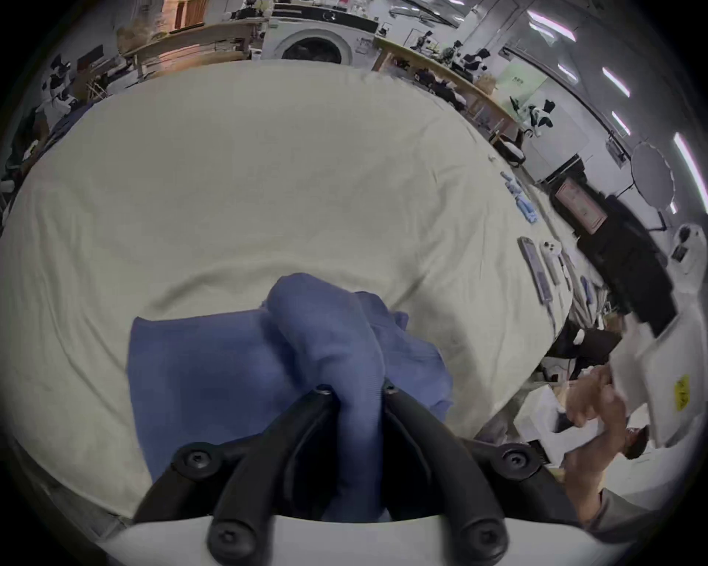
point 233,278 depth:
16.4 cm
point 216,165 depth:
19.5 cm
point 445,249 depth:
26.6 cm
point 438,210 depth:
29.4 cm
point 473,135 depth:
59.9 cm
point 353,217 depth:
23.1 cm
